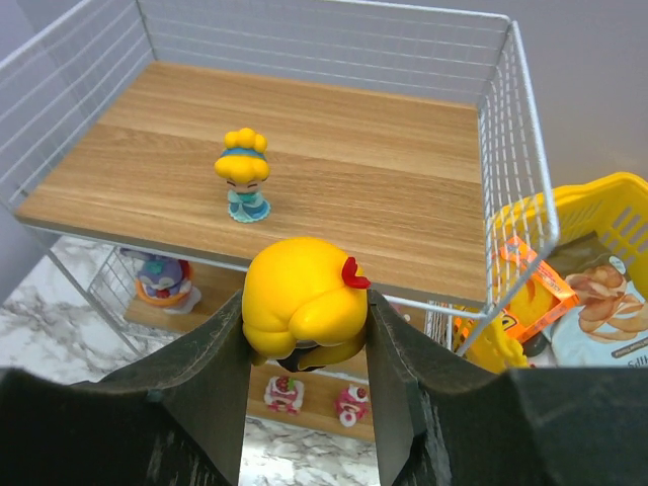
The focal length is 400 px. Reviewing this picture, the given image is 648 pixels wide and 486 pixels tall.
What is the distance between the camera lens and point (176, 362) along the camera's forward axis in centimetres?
8.0

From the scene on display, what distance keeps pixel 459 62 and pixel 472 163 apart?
0.09 meters

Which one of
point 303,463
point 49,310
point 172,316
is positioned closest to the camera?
point 172,316

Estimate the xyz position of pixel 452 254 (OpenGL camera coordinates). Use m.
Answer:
(0.075, -0.006, -0.237)

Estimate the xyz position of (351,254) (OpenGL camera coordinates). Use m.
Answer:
(0.015, -0.006, -0.235)

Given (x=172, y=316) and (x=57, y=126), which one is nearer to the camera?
(x=57, y=126)

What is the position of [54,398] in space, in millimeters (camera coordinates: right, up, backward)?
(-29, -16, -42)

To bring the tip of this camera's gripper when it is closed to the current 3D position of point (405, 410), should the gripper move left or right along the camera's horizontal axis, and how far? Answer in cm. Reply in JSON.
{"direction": "right", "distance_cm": 2.1}

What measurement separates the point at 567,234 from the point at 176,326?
54.2 cm

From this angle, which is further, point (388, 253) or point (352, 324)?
point (388, 253)

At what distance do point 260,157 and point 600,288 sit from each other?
0.49m

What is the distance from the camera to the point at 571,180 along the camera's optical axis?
1.900 ft

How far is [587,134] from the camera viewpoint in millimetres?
514

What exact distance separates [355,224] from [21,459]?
21.8 centimetres

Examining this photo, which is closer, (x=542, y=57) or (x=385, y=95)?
(x=385, y=95)

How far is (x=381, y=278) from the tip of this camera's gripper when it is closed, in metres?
0.09

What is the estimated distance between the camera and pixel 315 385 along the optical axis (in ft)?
1.92

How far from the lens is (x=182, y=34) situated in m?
0.34

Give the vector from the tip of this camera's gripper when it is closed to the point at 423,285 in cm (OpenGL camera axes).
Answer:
(6.1, -0.3, -7.5)

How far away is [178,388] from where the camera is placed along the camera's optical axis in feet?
0.22

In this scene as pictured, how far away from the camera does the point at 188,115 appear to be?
30.8 centimetres

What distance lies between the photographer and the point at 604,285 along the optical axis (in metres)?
0.51

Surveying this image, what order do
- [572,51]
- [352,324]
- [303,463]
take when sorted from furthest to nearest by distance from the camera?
[303,463] → [572,51] → [352,324]

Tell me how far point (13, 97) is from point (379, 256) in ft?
0.77

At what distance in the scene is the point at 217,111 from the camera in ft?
1.02

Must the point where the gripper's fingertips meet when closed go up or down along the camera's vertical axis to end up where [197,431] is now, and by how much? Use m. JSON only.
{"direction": "down", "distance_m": 0.018}
